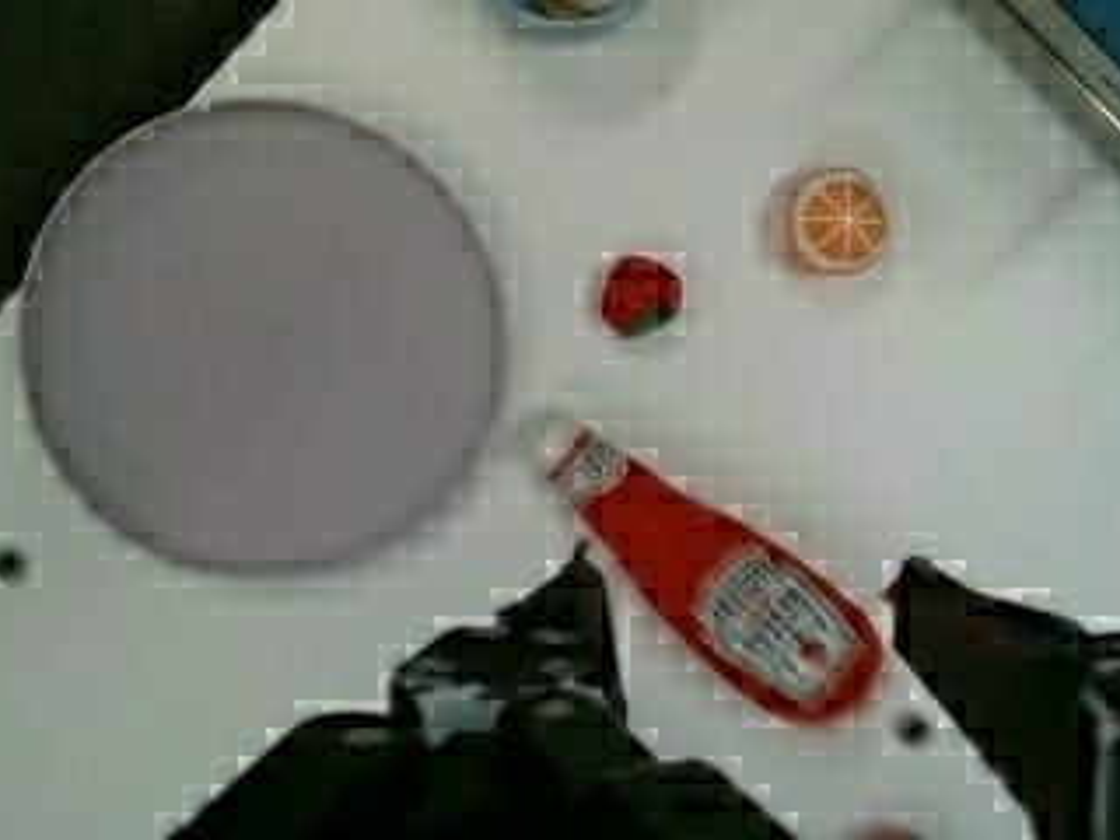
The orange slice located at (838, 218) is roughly 0.051 m across.
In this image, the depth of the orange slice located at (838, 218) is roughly 0.581 m.
